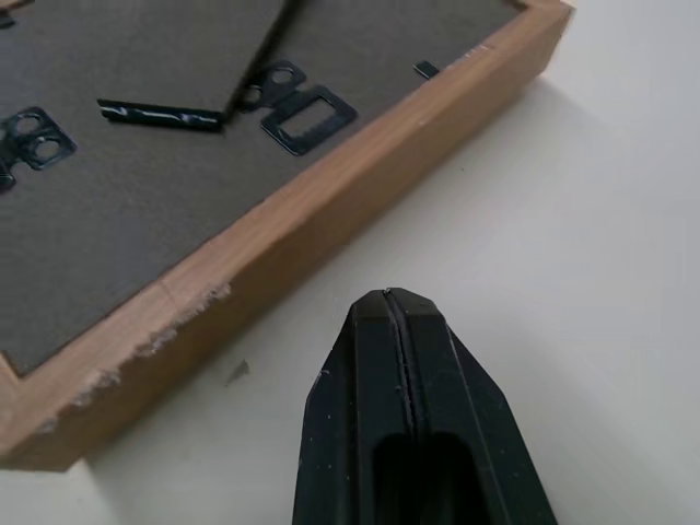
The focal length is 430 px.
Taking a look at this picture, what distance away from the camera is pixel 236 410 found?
10.1cm

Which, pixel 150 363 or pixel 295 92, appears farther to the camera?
pixel 295 92

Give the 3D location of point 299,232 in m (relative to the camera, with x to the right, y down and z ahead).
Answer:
(-0.010, -0.007, 0.099)

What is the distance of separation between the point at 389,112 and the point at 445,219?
0.114 ft

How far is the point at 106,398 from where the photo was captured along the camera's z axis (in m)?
0.085

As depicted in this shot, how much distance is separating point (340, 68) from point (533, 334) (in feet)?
0.302

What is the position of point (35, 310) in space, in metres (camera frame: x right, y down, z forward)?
(-0.064, 0.010, 0.088)

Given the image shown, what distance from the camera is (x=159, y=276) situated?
92 millimetres

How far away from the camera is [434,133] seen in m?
0.120

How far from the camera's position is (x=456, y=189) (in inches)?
5.20

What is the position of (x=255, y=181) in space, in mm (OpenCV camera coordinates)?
(-22, -20, 107)

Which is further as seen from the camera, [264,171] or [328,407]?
[264,171]

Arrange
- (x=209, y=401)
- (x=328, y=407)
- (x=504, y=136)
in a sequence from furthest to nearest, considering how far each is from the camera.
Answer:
(x=504, y=136) → (x=209, y=401) → (x=328, y=407)

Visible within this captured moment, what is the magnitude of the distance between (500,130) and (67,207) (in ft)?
0.426

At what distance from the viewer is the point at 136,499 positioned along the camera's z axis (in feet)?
0.302

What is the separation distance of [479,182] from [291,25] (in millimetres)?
79

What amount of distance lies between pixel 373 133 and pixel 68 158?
3.16 inches

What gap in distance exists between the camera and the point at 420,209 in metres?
0.129

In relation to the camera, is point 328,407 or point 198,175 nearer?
point 328,407

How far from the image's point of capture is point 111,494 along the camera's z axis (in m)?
0.092

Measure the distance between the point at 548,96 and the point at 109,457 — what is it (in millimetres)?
170

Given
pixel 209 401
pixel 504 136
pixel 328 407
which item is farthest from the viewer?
pixel 504 136

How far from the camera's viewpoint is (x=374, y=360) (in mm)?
67
